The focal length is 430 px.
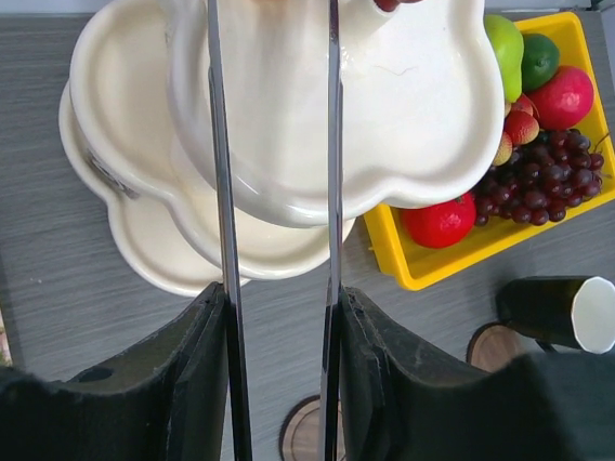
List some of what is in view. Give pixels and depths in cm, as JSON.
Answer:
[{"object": "cream three-tier stand", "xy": [414, 97], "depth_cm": 22.0}]

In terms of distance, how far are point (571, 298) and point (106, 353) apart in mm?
468

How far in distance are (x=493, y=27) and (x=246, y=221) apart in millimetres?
324

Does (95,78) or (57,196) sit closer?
(95,78)

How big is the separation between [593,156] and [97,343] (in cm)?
57.3

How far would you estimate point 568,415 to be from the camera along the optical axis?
0.105 ft

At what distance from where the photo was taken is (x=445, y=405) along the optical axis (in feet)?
0.151

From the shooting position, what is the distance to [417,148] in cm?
21.7

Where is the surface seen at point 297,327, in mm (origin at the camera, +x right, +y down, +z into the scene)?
(-11, 102, 445)

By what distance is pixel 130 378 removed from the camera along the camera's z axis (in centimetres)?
6.5

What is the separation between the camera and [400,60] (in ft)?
0.717

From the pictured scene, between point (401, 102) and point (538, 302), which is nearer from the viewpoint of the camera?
point (401, 102)

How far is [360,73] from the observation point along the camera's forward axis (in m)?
0.207

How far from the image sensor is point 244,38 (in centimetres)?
17.8

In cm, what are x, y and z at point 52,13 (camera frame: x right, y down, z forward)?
(-22.8, -19.4, 37.3)

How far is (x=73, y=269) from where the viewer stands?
14.39 inches

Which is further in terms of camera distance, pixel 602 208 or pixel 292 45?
pixel 602 208

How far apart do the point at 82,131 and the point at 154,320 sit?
0.204m
